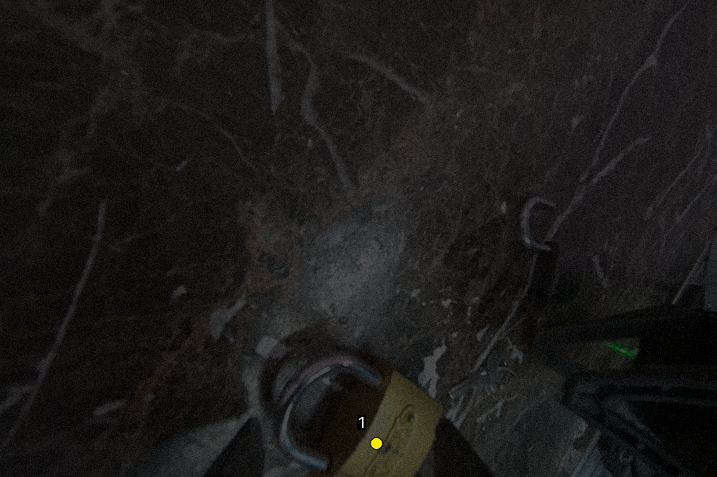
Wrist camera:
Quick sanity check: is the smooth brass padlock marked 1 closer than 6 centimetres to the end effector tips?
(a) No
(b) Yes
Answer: (b) Yes
